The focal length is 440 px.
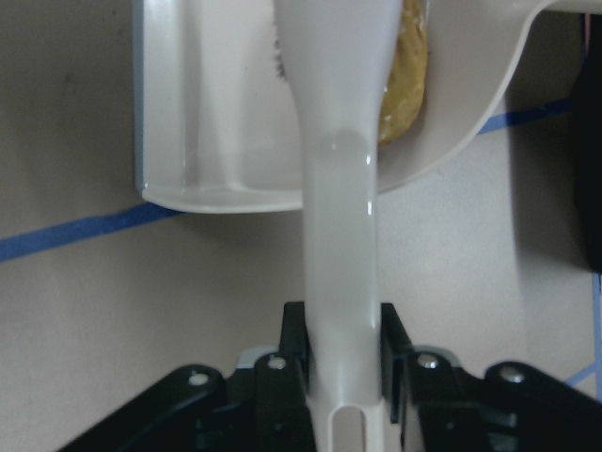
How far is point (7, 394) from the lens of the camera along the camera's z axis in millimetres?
200

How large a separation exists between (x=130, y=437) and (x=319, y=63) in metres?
0.109

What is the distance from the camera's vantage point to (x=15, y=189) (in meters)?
0.190

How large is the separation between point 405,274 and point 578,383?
0.228m

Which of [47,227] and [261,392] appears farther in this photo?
[47,227]

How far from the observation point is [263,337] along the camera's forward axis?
0.250 m

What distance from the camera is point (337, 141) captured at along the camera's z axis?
13.5 centimetres

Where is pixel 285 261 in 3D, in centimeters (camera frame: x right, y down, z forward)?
(-1.3, 2.1, 24.9)

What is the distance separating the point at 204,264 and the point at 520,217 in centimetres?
23.1

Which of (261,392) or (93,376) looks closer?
(261,392)

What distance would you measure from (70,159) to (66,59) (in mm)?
43

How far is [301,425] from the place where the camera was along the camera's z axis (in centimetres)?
8.7

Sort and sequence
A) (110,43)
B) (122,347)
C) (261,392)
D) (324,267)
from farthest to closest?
(122,347) > (110,43) > (324,267) > (261,392)

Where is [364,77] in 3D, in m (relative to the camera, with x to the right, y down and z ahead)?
(0.017, -0.045, 0.134)

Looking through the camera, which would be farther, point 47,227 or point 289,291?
point 289,291

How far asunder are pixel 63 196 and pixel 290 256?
0.117 meters

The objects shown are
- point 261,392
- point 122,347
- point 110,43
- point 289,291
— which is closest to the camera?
point 261,392

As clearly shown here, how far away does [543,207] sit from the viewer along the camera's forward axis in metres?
0.331

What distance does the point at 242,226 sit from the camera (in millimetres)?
235

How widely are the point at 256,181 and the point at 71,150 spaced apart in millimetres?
87

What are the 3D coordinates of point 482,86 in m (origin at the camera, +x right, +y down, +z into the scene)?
(0.082, -0.066, 0.208)

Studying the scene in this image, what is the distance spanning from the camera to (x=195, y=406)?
97 mm

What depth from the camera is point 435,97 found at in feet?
0.735
